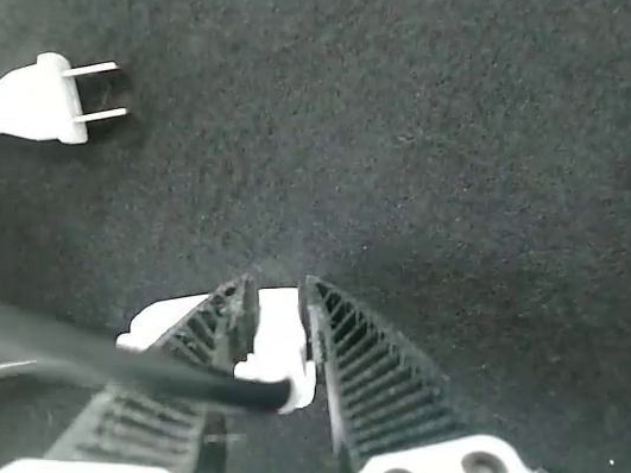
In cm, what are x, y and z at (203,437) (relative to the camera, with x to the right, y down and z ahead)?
(-1.8, 3.2, 8.6)

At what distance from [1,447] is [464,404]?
0.514 ft

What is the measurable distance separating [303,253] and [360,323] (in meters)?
0.049

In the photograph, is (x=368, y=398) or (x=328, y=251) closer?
(x=368, y=398)

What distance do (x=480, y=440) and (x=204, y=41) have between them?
125 millimetres

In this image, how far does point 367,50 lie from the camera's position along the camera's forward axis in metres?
0.150

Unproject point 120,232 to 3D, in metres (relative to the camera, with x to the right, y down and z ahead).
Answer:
(-0.059, -0.001, 0.163)

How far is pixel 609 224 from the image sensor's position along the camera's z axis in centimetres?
15.2

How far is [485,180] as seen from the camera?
153 mm

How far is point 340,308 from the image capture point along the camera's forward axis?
0.121m

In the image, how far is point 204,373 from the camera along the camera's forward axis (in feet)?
0.315

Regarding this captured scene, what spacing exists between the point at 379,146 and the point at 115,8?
0.085 metres

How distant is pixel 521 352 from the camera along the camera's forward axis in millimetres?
159

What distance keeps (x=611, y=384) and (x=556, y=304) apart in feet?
0.094

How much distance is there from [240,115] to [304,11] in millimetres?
34

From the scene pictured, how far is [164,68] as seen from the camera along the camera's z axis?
155 mm

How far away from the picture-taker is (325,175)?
6.13 inches

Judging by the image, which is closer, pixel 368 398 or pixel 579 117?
pixel 368 398

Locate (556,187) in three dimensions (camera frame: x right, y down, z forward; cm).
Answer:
(6.8, -1.4, 15.1)

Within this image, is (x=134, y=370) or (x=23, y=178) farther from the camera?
(x=23, y=178)

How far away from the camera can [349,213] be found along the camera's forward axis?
0.514ft
